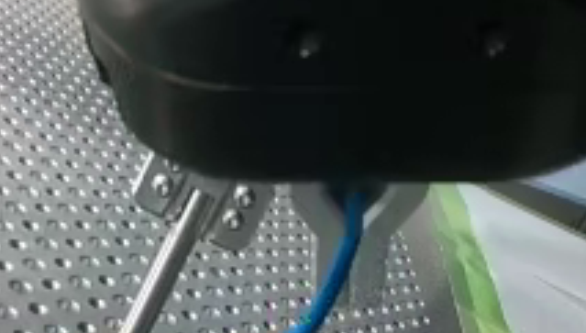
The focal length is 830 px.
**Give me the depth of the surface at (237,279). Tell me briefly.**
42.4 centimetres or so.

**What's the camera depth reading for the surface at (444,221)? Answer in a sentence.**
It's 68.4 centimetres away.

**Could you estimate how far the surface at (119,138) is from the camera? Tell me briefly.**
51.8 centimetres.

**Estimate the camera's range to the surface at (581,298). Tell me briefly.**
70.1 centimetres or so.

**How far away does the surface at (270,229) sit from the point where this was shot? Tell me briefly.**
Roughly 50.2 centimetres from the viewpoint.

**53 centimetres — is the surface at (92,315) closer than that to the camera? Yes or no?**
yes

**If I drew a straight line from the surface at (92,315) to the surface at (1,216), how long would it be? Answer in a sentence.**
I get 7.1 centimetres.

